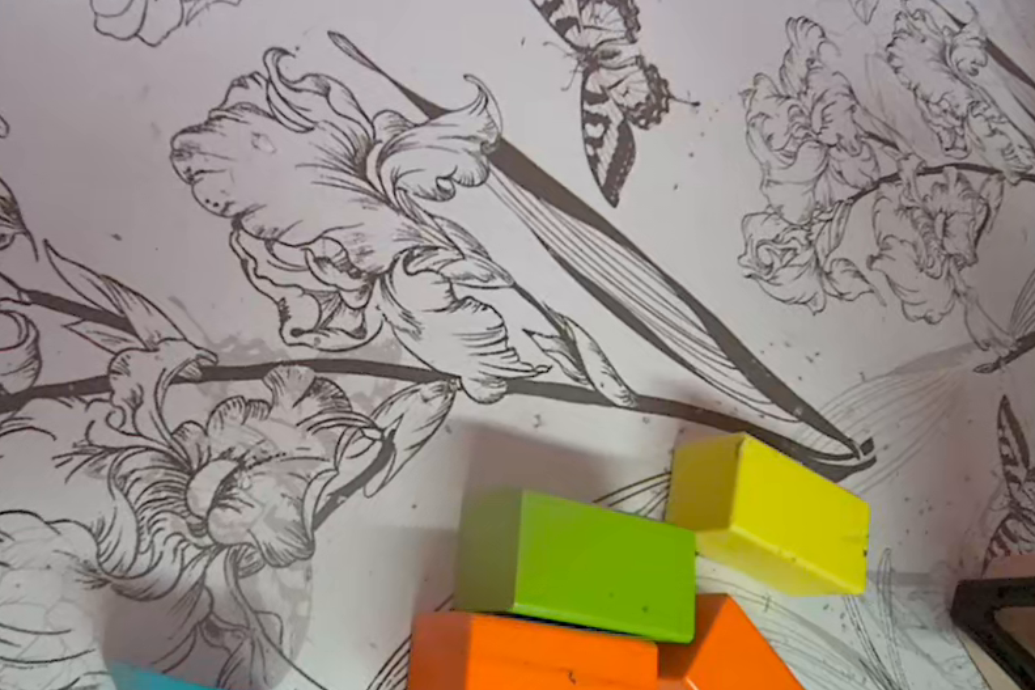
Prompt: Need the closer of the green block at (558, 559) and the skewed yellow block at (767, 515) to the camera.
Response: the green block

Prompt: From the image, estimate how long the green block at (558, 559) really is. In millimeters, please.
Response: roughly 68 mm

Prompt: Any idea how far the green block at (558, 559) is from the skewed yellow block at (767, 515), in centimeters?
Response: roughly 8.1 cm

